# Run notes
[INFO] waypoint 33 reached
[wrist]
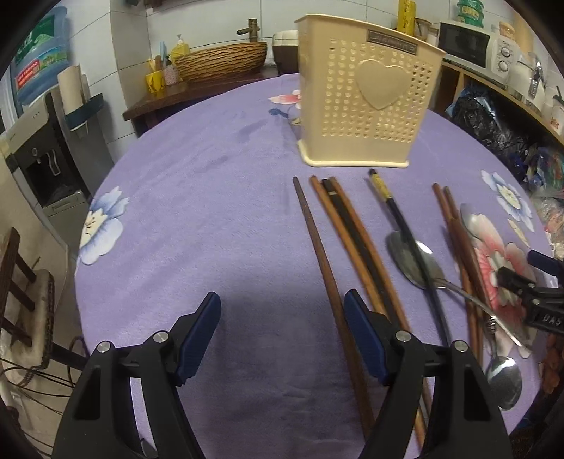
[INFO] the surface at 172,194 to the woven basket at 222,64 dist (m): 0.67
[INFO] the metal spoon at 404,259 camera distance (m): 0.14
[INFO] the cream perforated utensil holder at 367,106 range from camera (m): 0.16
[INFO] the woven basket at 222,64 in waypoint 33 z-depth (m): 0.55
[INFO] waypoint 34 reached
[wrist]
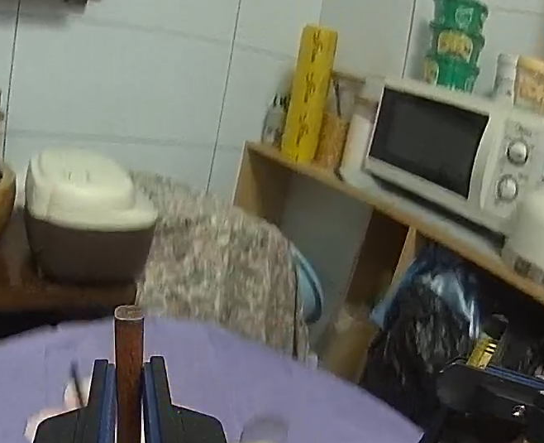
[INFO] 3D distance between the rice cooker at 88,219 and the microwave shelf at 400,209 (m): 0.64
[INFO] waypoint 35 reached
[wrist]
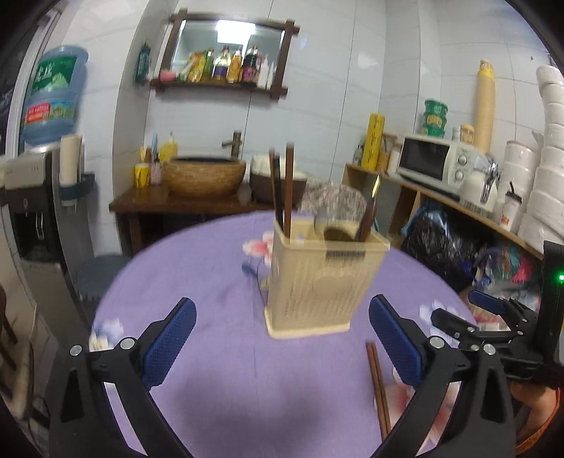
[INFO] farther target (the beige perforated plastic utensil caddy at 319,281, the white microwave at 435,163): white microwave
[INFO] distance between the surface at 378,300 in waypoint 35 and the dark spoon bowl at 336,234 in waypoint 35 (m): 0.13
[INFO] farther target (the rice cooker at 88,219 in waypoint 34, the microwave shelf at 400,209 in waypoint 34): microwave shelf
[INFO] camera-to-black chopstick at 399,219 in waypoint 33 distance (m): 0.16
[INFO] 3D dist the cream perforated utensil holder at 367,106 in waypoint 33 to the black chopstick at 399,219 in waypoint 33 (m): 0.11
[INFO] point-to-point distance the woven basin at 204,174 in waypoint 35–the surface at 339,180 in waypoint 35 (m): 0.96
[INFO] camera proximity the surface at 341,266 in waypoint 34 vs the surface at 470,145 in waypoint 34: surface at 470,145 in waypoint 34
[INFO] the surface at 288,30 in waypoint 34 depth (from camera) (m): 1.45
